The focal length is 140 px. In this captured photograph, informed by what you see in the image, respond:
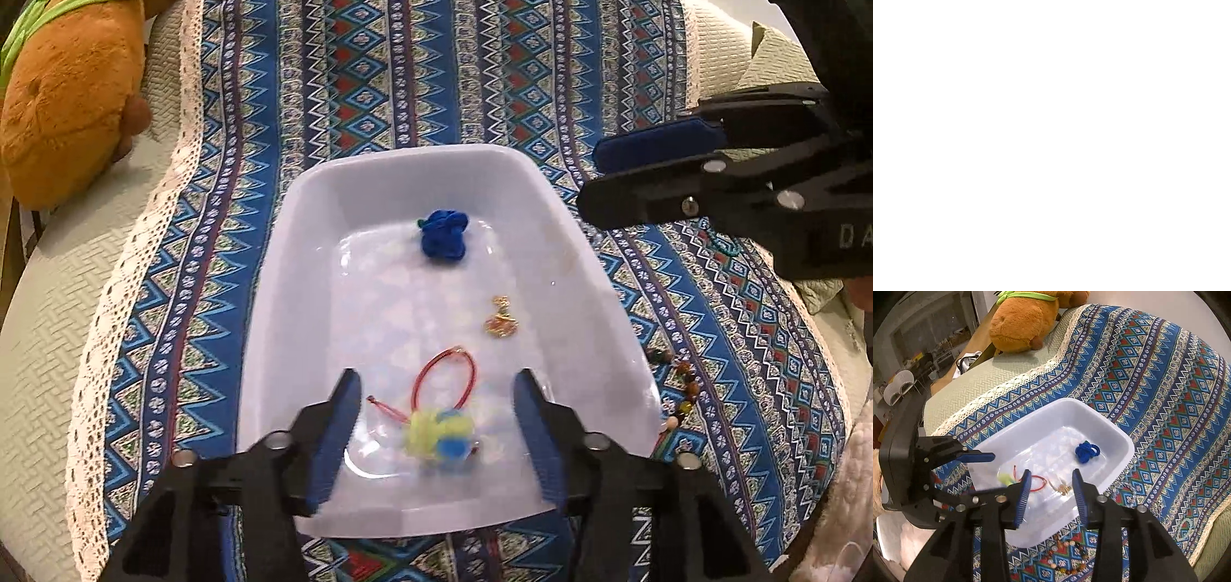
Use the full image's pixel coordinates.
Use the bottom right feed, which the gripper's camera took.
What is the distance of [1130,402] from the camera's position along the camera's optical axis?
1.001 feet

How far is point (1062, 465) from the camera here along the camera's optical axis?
0.296 meters

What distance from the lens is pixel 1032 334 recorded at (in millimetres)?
321

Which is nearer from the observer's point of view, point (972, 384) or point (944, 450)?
point (944, 450)

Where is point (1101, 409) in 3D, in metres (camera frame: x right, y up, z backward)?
(0.140, 0.084, -0.354)

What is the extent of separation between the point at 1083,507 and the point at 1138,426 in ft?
1.018

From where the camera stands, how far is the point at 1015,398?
37.3 cm

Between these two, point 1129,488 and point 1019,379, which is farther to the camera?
point 1019,379

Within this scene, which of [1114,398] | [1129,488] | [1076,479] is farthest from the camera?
[1114,398]

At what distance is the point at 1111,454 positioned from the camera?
282 millimetres

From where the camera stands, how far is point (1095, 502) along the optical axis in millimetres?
76

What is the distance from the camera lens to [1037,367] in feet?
1.377

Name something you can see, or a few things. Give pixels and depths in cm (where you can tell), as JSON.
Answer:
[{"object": "thin chain", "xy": [1127, 485]}, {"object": "beaded bracelet", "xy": [1070, 557]}, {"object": "tray", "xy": [1121, 434], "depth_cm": 25.1}]

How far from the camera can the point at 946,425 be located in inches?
12.19

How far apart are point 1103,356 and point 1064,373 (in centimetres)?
14.7

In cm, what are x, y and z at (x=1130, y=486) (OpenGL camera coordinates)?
(17.2, -10.2, -24.8)

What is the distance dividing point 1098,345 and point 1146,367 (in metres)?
0.157

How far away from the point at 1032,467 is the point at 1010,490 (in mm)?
210
